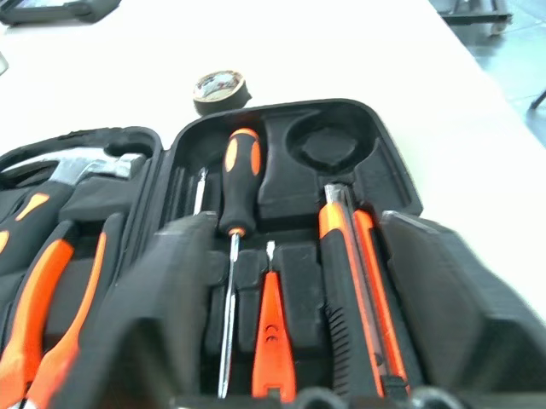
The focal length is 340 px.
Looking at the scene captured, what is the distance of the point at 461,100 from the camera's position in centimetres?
26.0

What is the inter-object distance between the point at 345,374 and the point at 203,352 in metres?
0.064

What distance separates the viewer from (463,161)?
8.72 inches

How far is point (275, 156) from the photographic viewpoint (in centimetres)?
21.6

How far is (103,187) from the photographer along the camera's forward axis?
0.223 metres

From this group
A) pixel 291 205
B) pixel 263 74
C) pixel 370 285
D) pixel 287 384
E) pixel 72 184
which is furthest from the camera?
pixel 263 74

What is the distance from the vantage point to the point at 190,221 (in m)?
0.096

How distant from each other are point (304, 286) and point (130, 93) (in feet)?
0.955

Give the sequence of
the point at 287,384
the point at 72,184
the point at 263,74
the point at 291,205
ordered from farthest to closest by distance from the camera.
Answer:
1. the point at 263,74
2. the point at 72,184
3. the point at 291,205
4. the point at 287,384

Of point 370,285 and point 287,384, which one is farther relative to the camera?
point 370,285

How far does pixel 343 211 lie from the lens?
181 mm

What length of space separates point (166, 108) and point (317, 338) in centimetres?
25.5

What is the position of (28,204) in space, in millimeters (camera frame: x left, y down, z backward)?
(159, -1, -219)

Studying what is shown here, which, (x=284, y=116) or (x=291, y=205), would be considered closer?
(x=291, y=205)

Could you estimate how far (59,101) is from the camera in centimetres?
36.3

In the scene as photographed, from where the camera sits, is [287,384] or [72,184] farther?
[72,184]

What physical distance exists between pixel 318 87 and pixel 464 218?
0.169m

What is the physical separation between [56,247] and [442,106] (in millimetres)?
283

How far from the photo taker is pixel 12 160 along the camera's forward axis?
25.3 cm

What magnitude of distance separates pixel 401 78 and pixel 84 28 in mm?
467

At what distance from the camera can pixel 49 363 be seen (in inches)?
5.88

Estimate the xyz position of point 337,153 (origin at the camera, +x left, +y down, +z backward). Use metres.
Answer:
(-0.042, -0.034, -0.219)

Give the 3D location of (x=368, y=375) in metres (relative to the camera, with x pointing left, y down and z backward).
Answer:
(-0.036, 0.063, -0.125)
